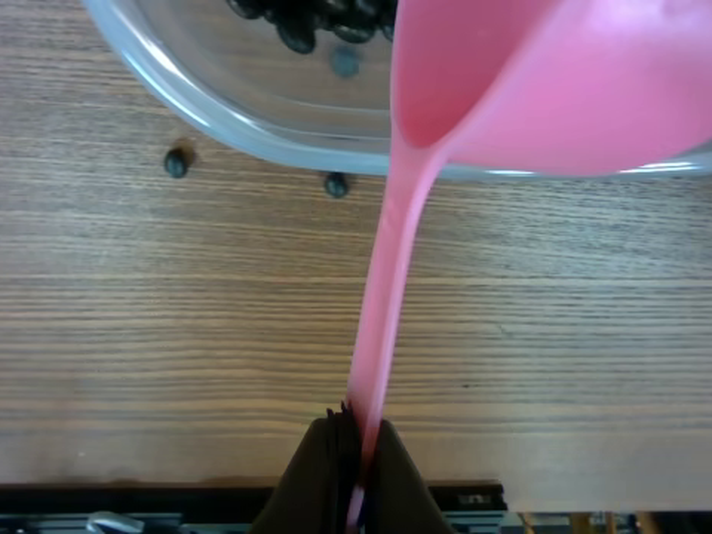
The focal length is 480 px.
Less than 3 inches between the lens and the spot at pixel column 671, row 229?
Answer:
Nope
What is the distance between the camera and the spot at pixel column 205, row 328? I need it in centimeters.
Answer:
The estimated depth of the spot at pixel column 205, row 328 from the camera is 24.0 centimeters.
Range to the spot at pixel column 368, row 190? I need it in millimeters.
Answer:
Along the camera's viewing axis, the spot at pixel column 368, row 190 is 186 millimeters out.
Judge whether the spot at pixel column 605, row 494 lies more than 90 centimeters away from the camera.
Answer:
Nope
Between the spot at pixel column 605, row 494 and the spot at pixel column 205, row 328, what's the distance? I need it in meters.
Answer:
Measured in 3D, the distance from the spot at pixel column 605, row 494 to the spot at pixel column 205, row 328 is 0.351 meters.
